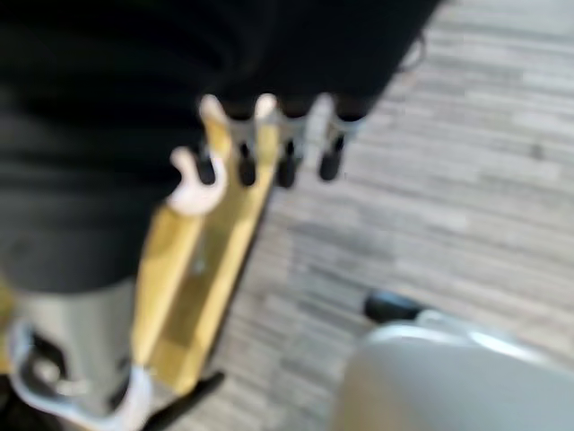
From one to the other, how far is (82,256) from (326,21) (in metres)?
0.094

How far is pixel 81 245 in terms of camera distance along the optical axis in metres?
0.087

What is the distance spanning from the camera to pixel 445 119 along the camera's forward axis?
23.19 inches

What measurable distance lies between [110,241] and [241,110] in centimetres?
6.8

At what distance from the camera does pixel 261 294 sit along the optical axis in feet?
2.058

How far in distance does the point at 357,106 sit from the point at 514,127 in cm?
65.4

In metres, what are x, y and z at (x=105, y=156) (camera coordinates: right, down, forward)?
(-0.036, -0.015, 0.061)

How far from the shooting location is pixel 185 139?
0.221 ft

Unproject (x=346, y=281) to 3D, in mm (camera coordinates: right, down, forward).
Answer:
(151, 108, 584)

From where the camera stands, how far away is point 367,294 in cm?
56.9

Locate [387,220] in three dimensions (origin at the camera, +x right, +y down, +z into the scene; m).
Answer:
(0.236, -0.018, 0.585)

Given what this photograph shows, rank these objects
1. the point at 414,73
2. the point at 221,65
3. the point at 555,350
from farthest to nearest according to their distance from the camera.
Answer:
the point at 414,73, the point at 555,350, the point at 221,65

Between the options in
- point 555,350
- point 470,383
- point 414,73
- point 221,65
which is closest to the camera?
point 221,65

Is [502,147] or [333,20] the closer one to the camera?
[333,20]

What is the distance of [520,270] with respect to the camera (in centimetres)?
51.3

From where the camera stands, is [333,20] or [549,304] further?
[549,304]

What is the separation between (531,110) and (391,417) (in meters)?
0.673

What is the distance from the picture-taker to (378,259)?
576 mm

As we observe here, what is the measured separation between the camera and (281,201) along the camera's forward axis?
0.655 meters

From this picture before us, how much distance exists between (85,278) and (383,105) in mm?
682

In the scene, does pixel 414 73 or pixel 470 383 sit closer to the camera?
pixel 470 383

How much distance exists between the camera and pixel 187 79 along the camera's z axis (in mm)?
56

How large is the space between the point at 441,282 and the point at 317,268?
23.4 cm
